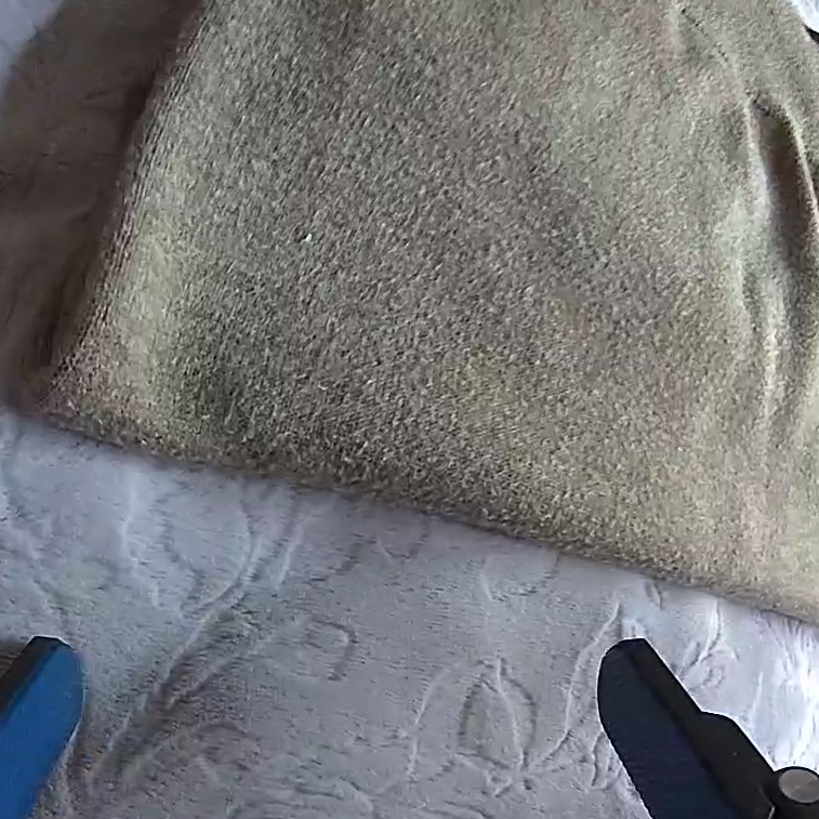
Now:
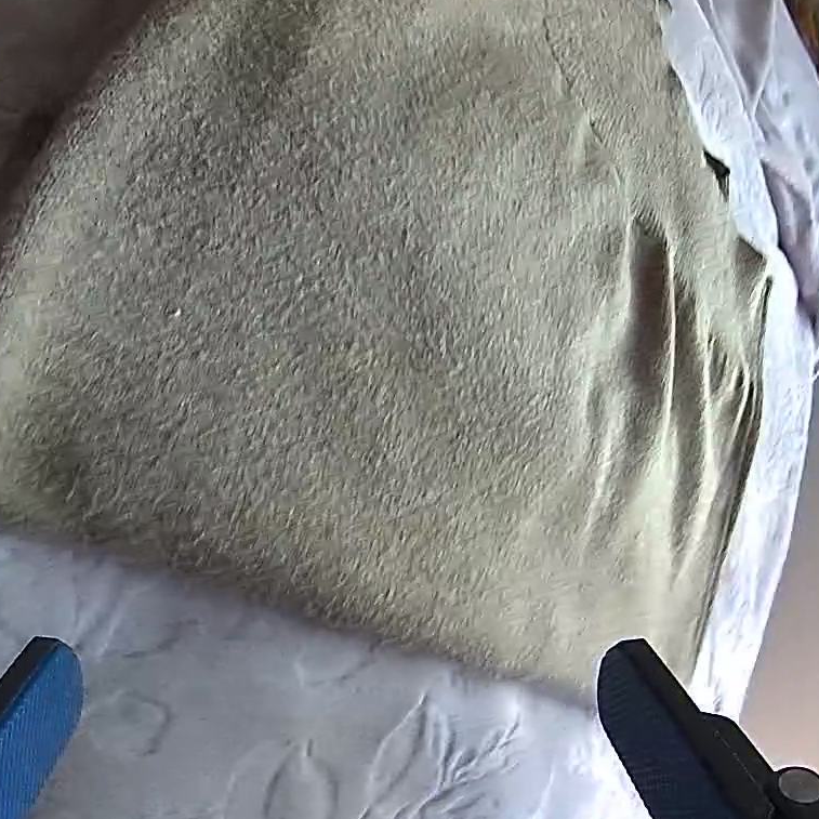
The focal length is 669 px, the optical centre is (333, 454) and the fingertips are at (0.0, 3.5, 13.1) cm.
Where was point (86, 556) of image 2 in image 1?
[255, 482]
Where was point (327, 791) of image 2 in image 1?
[524, 713]
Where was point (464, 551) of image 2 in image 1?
[640, 449]
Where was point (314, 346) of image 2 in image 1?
[451, 254]
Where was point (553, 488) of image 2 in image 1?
[722, 379]
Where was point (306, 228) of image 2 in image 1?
[419, 142]
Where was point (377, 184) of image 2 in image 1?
[478, 90]
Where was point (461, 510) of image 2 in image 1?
[630, 406]
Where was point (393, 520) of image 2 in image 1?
[561, 420]
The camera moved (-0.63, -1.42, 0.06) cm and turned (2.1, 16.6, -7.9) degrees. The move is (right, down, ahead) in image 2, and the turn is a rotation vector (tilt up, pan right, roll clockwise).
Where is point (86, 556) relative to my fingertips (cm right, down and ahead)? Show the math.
Match in image 1: (255, 482)
Lens distortion: too large to triangulate
Estimated depth ≈ 12.3 cm
Right of the camera ≈ -4.8 cm
Down from the camera ≈ 2.0 cm
From the fingertips = (right, down, depth) - fingertips = (-4.8, 2.0, 12.3) - (0.0, 3.5, 13.1) = (-4.8, -1.5, -0.8) cm
Is that point where the fingertips would close? maybe
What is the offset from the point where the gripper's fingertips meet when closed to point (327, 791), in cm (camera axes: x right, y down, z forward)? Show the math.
Match in image 1: (524, 713)
Lens distortion: too large to triangulate
Estimated depth ≈ 16.9 cm
Right of the camera ≈ -0.2 cm
Down from the camera ≈ 9.4 cm
From the fingertips = (right, down, depth) - fingertips = (-0.2, 9.4, 16.9) - (0.0, 3.5, 13.1) = (-0.2, 5.9, 3.8) cm
Is that point where the fingertips would close? no
